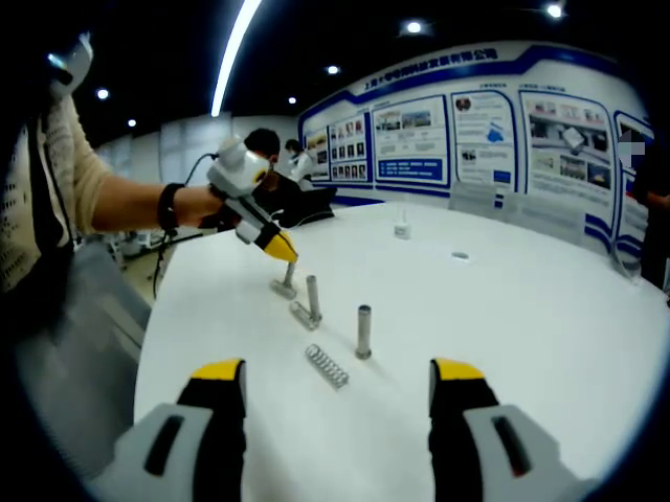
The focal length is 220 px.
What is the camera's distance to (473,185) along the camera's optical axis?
5.213 ft

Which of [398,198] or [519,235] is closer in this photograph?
[519,235]

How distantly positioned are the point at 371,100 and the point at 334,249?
2886 millimetres

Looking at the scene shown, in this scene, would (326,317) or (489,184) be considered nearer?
(326,317)

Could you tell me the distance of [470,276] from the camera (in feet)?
1.12

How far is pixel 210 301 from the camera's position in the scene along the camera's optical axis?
304 mm

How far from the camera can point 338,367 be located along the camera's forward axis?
181 millimetres

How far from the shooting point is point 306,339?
0.23 meters

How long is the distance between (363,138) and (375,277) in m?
3.00

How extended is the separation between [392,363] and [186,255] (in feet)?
1.96

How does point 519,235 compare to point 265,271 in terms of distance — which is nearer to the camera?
point 265,271

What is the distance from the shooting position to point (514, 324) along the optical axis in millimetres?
208

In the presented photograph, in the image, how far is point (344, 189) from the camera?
138.08 inches

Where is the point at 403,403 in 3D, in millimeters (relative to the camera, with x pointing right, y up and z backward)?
(53, -118, -147)

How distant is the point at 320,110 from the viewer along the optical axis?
11.160 feet

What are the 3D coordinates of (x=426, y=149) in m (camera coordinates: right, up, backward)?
(0.950, 1.187, -2.046)

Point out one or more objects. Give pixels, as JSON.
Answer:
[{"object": "long ceiling light", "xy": [231, 50]}]

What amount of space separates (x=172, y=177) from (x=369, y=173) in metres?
3.58
